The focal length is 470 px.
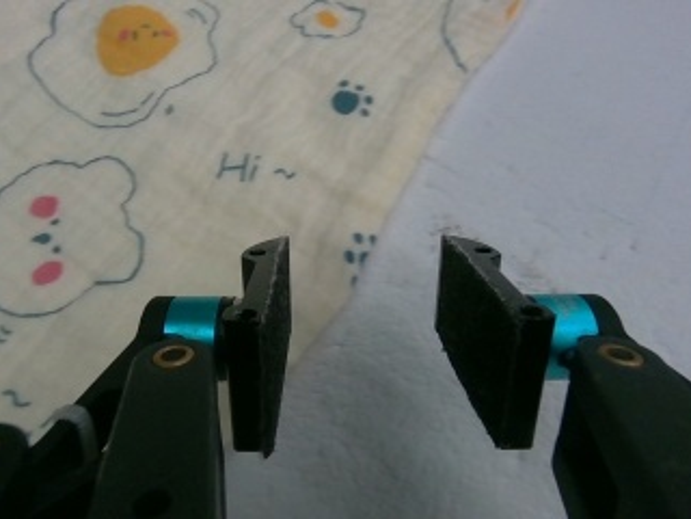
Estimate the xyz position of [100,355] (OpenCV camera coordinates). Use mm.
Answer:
(-63, 25, 116)

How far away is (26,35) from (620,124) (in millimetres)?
225

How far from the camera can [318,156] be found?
0.500 feet

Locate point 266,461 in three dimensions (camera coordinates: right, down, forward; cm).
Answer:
(-1.8, 4.6, 10.6)

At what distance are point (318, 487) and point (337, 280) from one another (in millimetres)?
52

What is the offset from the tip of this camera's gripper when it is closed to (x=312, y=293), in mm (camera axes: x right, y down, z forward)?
(-11, 3, 15)

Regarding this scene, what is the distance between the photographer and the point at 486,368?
80 mm

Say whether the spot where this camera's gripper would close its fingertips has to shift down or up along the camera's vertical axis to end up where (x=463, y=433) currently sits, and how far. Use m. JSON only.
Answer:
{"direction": "down", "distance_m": 0.035}

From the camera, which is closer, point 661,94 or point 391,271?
point 391,271

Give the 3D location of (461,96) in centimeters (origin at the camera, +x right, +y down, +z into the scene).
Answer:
(4.1, -5.8, 17.0)

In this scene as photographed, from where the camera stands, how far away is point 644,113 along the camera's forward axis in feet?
0.557

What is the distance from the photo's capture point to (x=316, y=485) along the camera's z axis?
0.104 metres

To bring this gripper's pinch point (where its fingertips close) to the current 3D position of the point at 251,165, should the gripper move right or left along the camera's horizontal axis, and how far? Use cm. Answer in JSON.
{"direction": "left", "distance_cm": 3.2}

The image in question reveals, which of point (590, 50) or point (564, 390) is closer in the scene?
point (564, 390)

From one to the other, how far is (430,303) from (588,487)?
2.63 inches

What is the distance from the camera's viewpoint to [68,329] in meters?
0.119

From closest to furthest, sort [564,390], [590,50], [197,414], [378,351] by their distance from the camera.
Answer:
1. [197,414]
2. [564,390]
3. [378,351]
4. [590,50]

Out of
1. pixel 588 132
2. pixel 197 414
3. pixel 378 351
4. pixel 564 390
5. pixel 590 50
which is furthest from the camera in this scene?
pixel 590 50

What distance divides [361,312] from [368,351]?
11mm

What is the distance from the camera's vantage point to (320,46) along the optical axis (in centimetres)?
18.0

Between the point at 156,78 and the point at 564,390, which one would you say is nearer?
the point at 564,390

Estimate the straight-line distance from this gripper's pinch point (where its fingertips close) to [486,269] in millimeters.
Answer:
36

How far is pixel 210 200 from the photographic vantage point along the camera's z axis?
5.58 inches

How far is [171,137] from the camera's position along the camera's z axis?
15.4cm

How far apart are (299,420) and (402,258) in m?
0.053

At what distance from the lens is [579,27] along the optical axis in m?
0.193

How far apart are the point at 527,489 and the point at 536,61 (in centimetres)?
15.0
